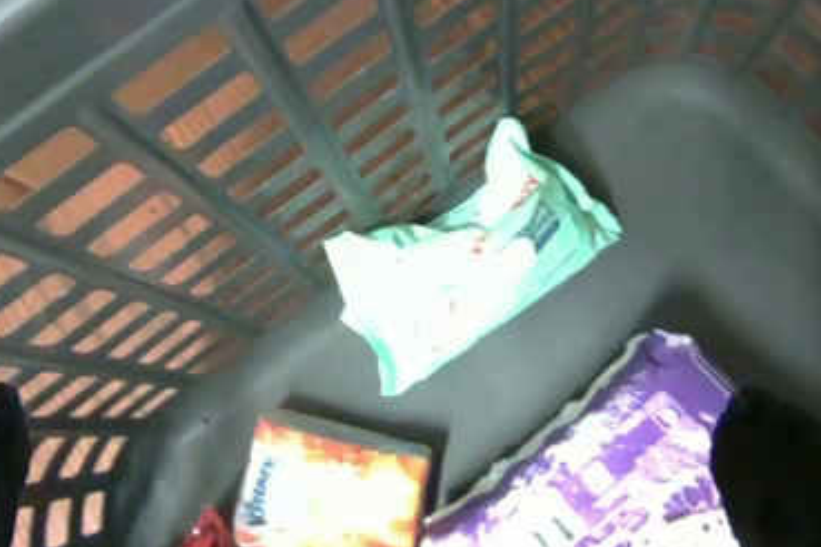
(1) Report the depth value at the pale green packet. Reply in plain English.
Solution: Depth: 30 cm.
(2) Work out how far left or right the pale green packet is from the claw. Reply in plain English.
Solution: 3 cm to the right or so.
